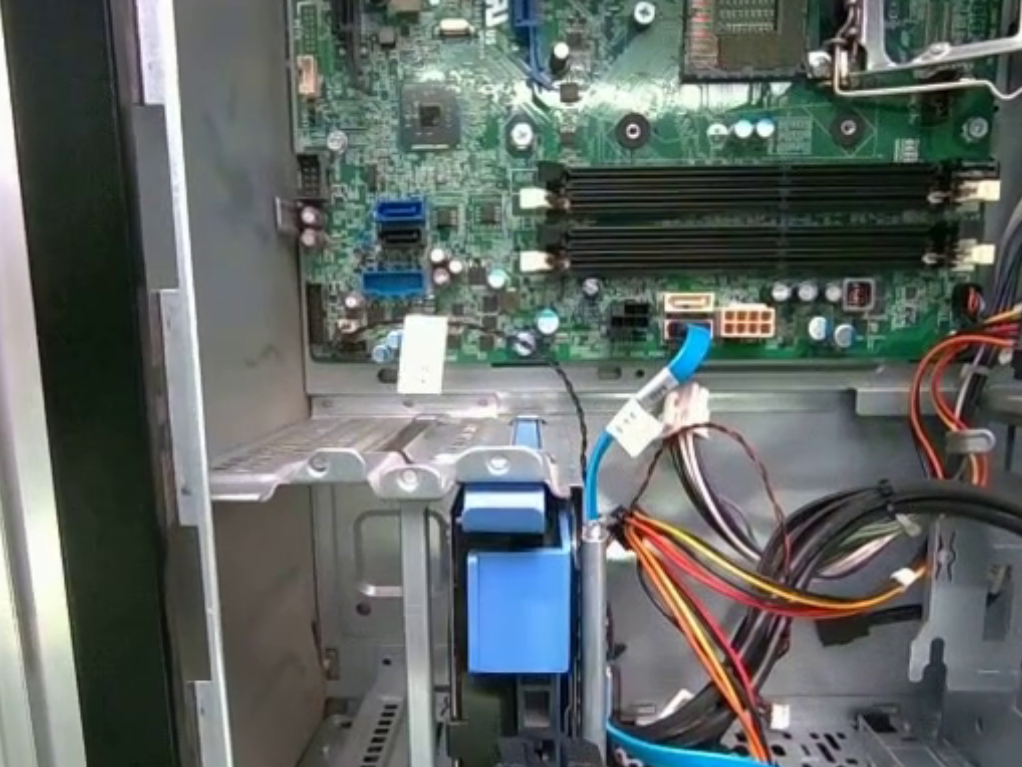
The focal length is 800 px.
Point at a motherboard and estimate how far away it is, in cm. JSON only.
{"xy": [579, 165], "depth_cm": 28.1}
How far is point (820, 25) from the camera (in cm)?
27.1
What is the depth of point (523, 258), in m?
0.269
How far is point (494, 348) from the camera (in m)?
0.294
